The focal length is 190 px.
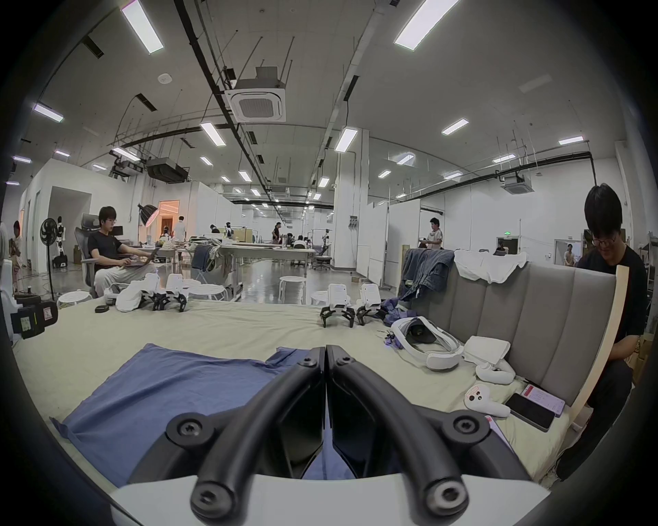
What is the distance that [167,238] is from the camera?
219.7 cm

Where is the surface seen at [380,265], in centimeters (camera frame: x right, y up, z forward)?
(107.0, -3.8, 398.5)

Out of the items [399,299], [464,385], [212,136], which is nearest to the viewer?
[464,385]

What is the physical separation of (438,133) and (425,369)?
7.463 m

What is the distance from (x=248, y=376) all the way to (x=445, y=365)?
564 mm

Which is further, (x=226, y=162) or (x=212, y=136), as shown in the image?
(x=226, y=162)

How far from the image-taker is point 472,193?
19.273 ft

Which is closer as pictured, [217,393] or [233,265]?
[217,393]

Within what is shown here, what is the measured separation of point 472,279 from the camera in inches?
23.59

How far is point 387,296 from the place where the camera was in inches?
131.28

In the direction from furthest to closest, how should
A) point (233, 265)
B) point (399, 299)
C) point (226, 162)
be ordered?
point (226, 162), point (233, 265), point (399, 299)

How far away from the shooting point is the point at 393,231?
388.4 cm

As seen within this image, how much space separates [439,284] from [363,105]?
5.997 m

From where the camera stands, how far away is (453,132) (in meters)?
4.698

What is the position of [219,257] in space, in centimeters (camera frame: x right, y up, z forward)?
(-140.7, 8.3, 225.0)

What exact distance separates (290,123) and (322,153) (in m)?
1.609

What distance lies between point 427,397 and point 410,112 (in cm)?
663.7

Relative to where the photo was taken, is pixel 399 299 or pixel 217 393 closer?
pixel 217 393

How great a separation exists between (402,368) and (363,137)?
726.5 cm

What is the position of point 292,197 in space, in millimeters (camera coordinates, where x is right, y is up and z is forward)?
(-1512, 2706, 7596)

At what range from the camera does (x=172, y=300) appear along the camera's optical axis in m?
0.798

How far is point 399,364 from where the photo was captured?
0.538 metres

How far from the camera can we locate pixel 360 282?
4.560 meters
